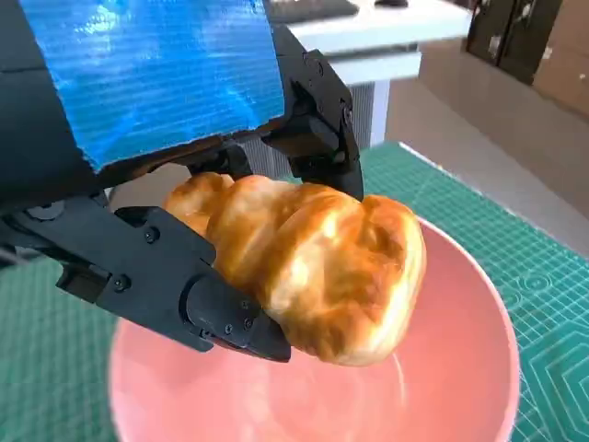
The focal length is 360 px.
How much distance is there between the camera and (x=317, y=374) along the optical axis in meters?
0.247

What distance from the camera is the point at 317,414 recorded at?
0.752ft

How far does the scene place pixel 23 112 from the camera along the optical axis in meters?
0.050

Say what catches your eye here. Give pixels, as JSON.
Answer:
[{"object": "bread", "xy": [317, 267]}]

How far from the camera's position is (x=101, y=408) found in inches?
9.81

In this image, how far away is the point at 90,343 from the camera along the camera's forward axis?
290 millimetres

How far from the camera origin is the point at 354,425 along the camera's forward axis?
0.729ft

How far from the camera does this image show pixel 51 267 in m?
0.360

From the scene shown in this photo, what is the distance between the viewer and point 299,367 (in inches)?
9.83
